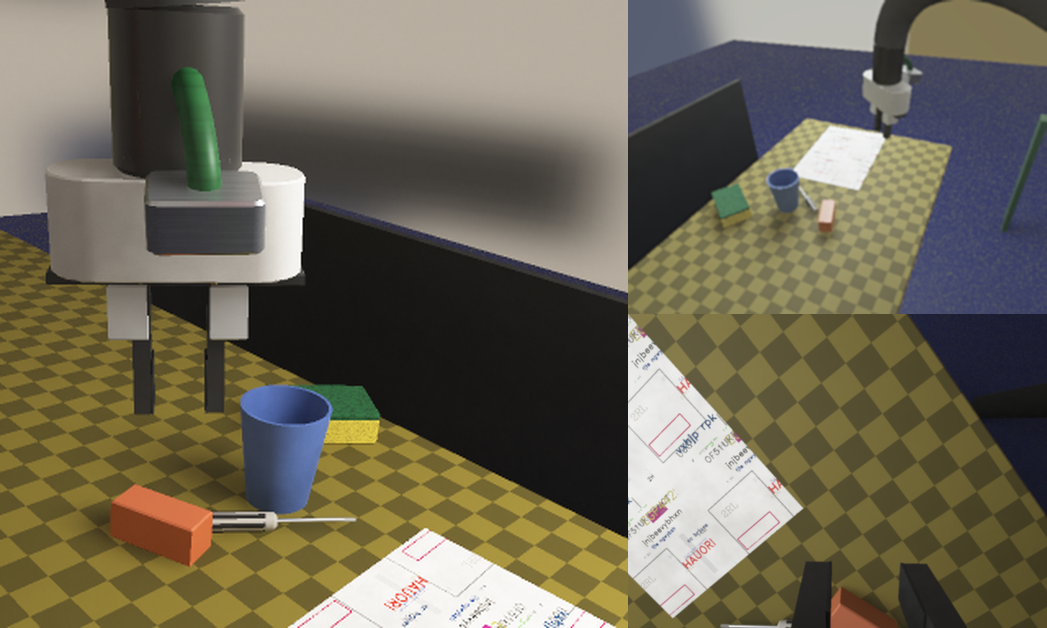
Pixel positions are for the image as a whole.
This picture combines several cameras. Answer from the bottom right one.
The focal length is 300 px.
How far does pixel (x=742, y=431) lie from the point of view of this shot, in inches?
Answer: 11.9 inches
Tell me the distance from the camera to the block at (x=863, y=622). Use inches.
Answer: 11.6 inches
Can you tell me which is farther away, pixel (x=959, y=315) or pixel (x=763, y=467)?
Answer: pixel (x=959, y=315)
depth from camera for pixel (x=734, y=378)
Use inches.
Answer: 11.5 inches
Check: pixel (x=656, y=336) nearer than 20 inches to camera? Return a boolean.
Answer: true
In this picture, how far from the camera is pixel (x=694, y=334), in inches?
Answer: 11.3 inches
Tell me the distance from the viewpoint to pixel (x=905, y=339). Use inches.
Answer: 11.0 inches
